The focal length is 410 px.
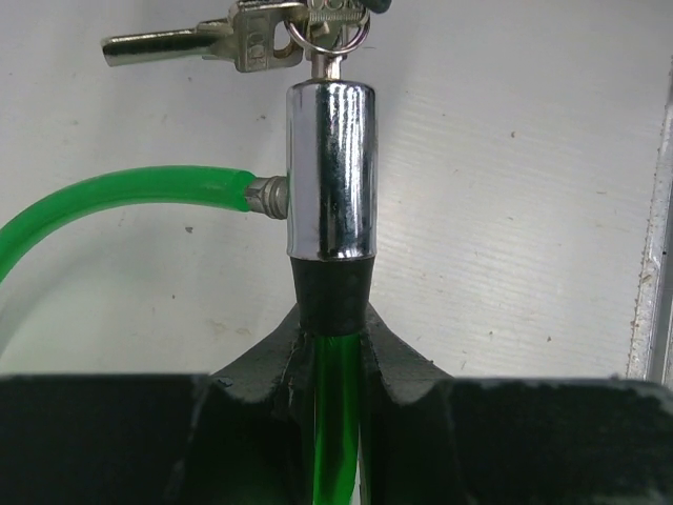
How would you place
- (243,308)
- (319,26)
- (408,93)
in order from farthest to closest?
(408,93) → (243,308) → (319,26)

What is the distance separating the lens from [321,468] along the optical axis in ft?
0.333

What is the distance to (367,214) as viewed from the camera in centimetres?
9.7

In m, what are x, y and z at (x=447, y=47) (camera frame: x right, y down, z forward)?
(0.063, -0.118, 0.232)

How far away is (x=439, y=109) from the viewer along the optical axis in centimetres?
22.5

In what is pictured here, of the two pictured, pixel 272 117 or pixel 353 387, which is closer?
pixel 353 387

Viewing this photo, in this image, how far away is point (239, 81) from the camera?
0.749 ft

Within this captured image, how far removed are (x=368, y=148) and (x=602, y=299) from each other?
176mm

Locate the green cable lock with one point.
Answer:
(127,188)

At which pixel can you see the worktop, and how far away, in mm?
(505, 210), 216 mm

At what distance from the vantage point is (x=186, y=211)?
0.216m

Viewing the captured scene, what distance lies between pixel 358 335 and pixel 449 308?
0.116 meters

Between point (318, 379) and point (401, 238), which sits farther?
point (401, 238)

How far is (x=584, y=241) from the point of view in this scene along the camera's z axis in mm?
213

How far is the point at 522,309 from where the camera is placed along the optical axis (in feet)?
0.679

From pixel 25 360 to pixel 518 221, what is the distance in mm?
260

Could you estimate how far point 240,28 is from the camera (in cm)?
8.6

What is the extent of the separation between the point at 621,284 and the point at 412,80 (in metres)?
0.154

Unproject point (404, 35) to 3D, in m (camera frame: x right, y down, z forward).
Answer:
(0.038, -0.126, 0.233)
